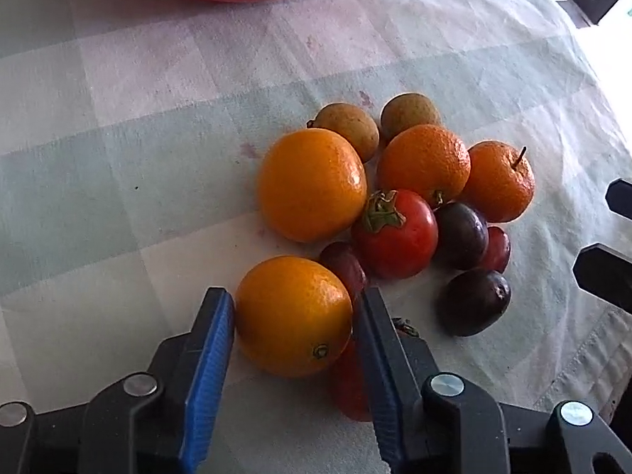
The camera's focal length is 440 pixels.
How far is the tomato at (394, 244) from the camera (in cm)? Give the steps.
Actual size ≈ 3.3 cm
Opposite edges: (394, 190), (394, 278)
Size in the image = 278 - 190 = 88 px
Depth = focal length × actual size / size in the image = 440 × 3.3 / 88 = 16.5 cm
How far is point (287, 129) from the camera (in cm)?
19.3
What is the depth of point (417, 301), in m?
0.169
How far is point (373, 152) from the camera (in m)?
0.181
